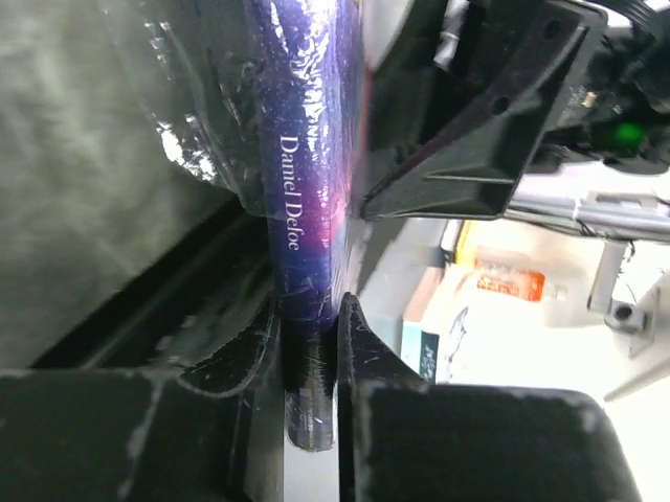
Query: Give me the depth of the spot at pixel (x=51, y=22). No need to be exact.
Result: 10 cm
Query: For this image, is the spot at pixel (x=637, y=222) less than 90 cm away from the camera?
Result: Yep
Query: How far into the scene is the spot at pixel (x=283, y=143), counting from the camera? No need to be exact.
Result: 8 cm
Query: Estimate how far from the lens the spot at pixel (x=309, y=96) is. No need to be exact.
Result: 8 cm
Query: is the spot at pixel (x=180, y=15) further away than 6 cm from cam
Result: Yep
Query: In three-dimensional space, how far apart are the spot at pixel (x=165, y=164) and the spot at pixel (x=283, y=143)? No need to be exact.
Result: 7 cm
